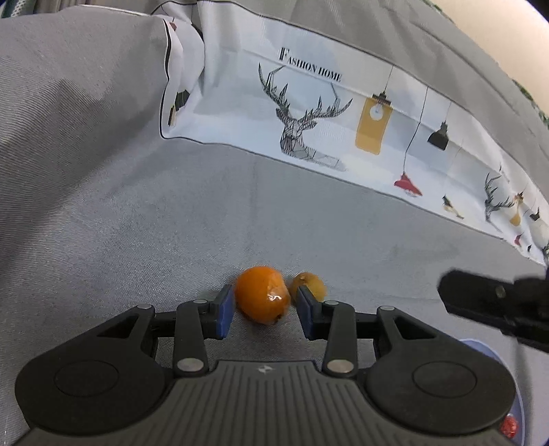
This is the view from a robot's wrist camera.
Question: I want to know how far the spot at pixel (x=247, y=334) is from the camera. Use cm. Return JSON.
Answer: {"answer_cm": 16.3}

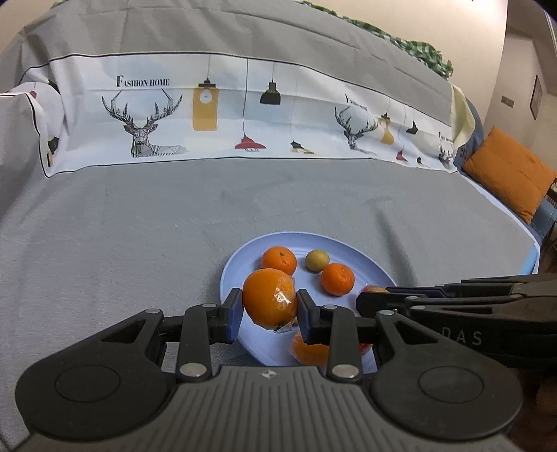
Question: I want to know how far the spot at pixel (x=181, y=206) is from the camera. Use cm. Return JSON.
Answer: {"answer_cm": 35.9}

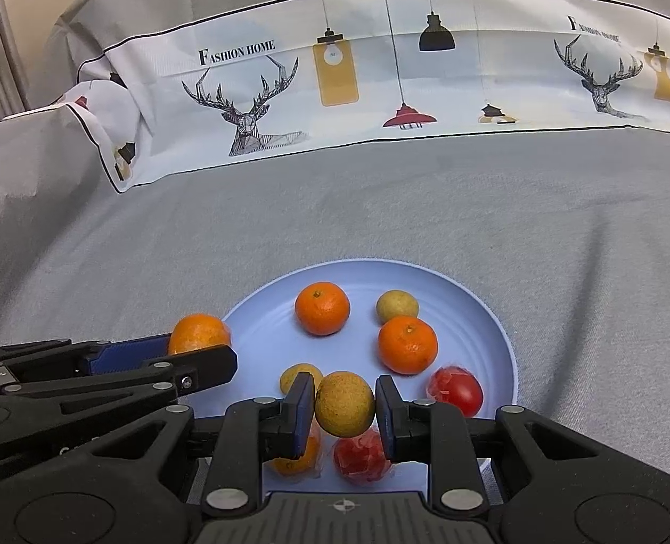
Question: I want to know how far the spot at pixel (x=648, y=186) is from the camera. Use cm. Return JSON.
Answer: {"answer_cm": 37.5}

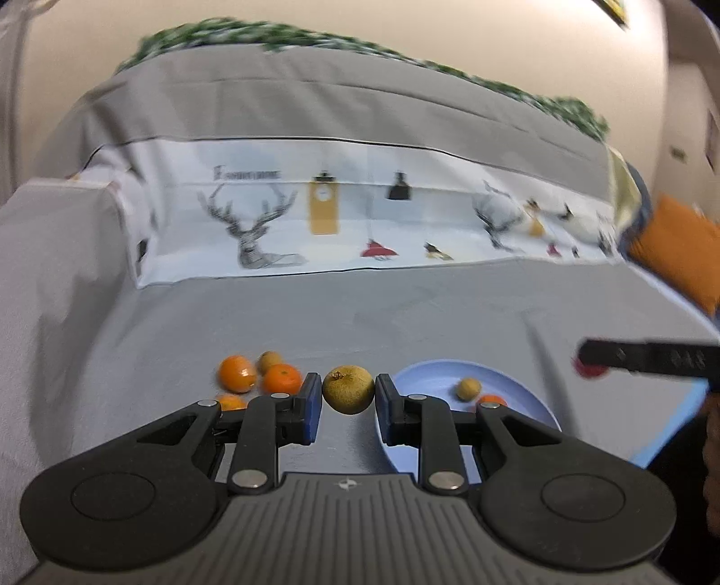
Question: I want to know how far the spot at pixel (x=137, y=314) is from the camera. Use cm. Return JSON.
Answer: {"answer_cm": 39.3}

